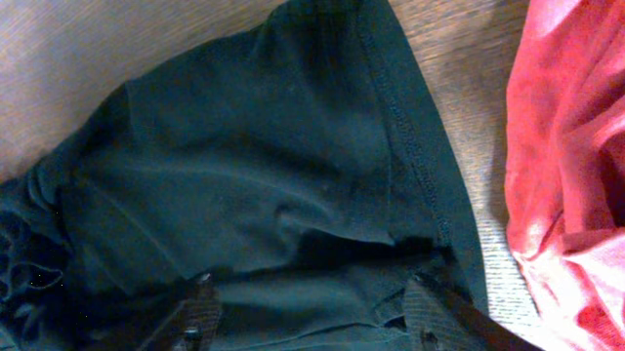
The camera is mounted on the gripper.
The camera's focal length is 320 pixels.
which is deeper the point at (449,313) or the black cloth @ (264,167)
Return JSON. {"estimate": "black cloth @ (264,167)"}
